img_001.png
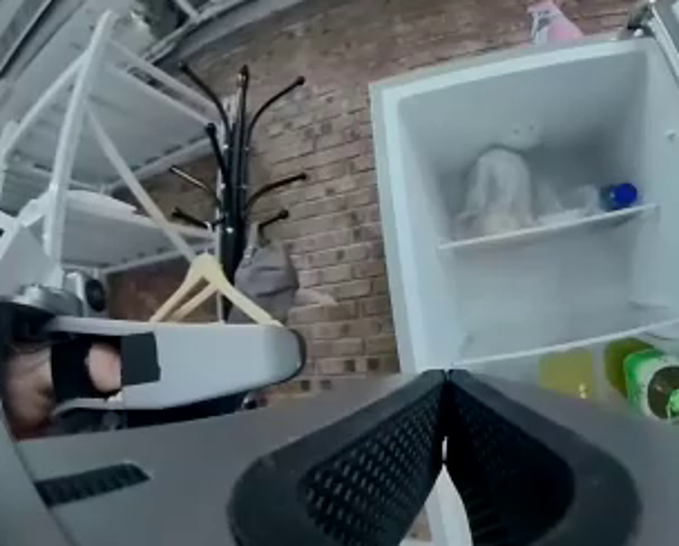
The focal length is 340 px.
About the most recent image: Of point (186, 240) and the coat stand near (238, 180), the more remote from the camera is point (186, 240).
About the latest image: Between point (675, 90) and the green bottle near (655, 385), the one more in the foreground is point (675, 90).
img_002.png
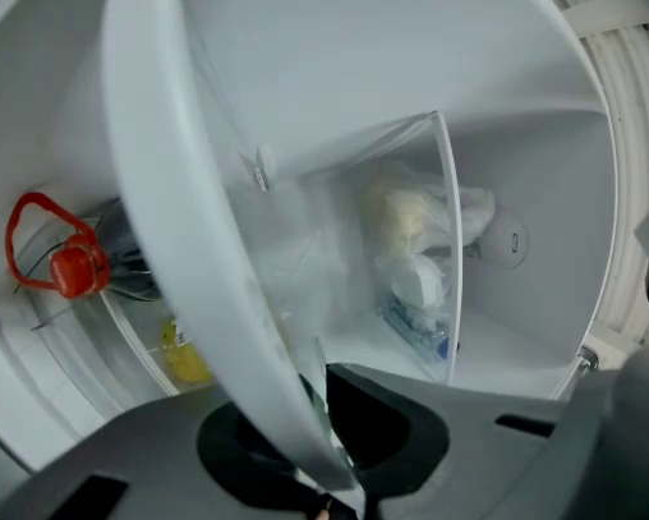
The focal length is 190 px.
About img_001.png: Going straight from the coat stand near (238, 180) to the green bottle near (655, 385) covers 35.8 inches.
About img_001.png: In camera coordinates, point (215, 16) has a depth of 57.4 inches.
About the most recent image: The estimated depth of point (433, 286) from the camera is 11.4 inches.
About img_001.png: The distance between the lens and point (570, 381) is 19.6 inches.
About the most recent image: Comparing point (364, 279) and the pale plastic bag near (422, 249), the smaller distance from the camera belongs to the pale plastic bag near (422, 249).
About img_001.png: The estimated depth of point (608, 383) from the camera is 23.0 inches.
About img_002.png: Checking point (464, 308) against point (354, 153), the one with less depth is point (354, 153).
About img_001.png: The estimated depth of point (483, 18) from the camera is 36.0 inches.
